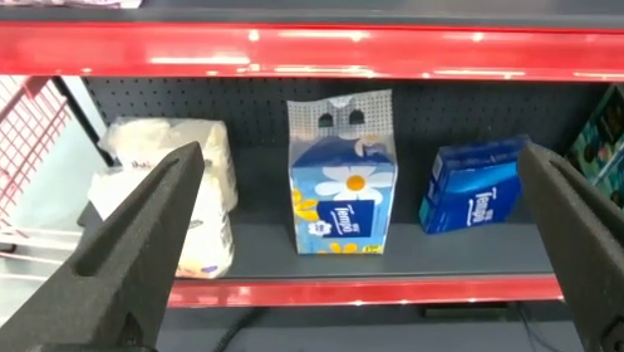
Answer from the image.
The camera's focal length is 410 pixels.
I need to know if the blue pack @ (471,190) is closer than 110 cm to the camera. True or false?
True

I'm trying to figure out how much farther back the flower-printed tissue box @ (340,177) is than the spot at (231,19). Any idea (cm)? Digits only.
20.4

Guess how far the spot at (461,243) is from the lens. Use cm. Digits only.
66.2

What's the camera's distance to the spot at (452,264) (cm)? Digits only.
63.9

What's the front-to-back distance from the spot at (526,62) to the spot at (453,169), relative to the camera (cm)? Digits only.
24.7

